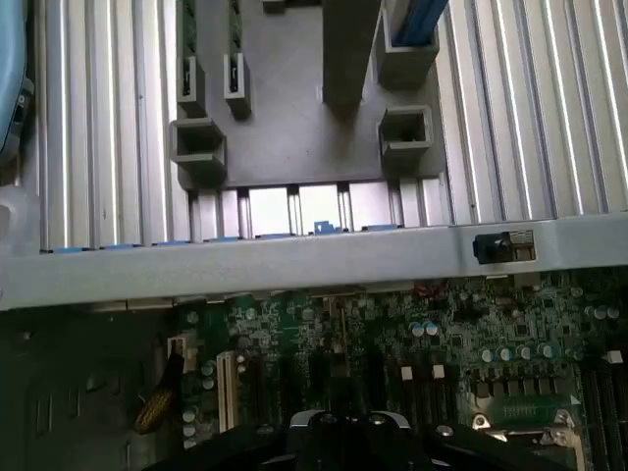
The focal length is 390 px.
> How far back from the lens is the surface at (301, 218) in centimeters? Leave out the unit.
30.3
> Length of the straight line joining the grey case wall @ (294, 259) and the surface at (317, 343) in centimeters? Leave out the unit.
16.1
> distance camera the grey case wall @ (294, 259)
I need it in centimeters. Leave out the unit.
12.4
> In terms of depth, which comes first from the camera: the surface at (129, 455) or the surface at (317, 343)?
surface at (129, 455)
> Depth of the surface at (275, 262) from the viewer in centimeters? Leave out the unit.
12.4
